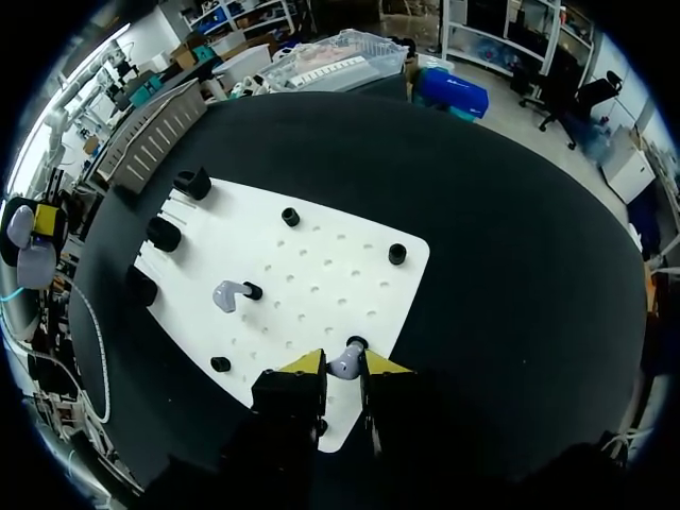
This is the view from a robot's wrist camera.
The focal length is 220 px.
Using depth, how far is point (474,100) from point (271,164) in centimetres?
Roughly 106.1 centimetres in a straight line.
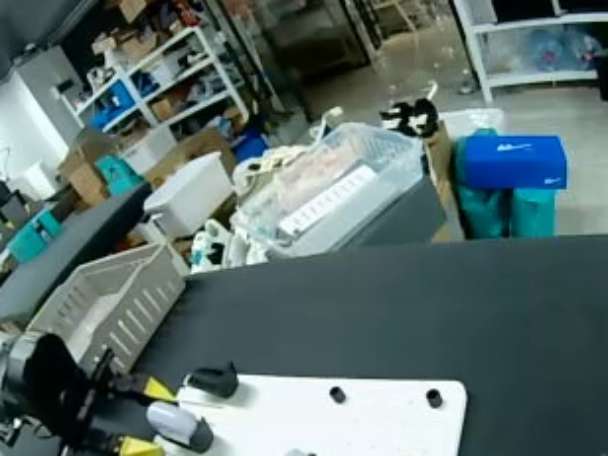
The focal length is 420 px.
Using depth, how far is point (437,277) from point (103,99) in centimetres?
Roughly 507.2 centimetres in a straight line.
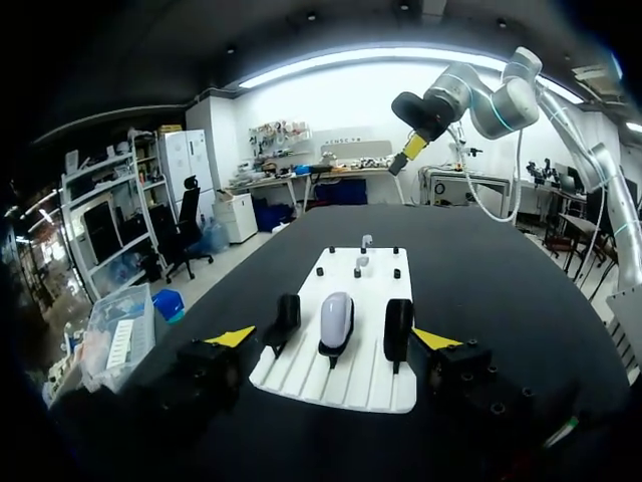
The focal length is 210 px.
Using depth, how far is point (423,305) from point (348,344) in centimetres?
Roughly 11.6 centimetres in a straight line.
